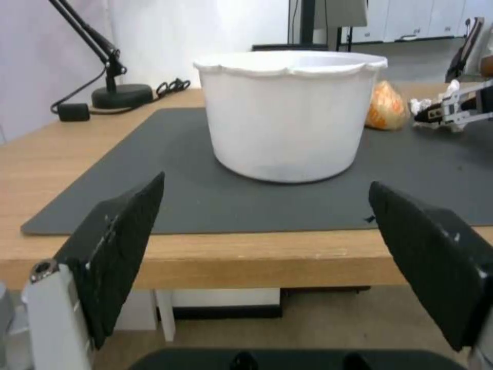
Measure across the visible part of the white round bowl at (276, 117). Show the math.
True size ~ 17.3 cm
Edges: (207, 117), (365, 117)
Size in the image = 365 - 207 = 158 px
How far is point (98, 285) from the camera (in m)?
0.073
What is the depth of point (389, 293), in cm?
119.3
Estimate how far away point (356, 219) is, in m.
0.216
